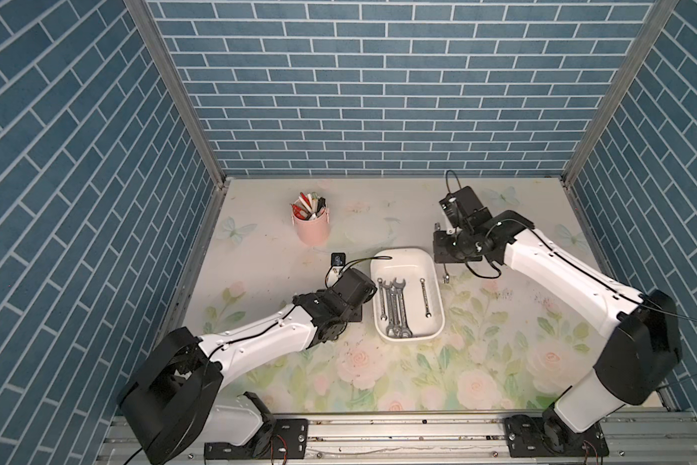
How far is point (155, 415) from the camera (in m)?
0.425
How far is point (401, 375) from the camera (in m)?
0.836
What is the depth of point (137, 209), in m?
0.852
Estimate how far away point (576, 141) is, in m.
1.168
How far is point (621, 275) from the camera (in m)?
1.014
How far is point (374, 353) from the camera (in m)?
0.869
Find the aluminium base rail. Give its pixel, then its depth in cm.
(411, 435), 76.6 cm
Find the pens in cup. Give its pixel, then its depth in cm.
(310, 206), 103.1 cm
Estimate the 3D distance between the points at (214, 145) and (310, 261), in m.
0.499
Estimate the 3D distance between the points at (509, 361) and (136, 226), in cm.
91.8
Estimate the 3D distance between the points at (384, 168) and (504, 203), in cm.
40.8
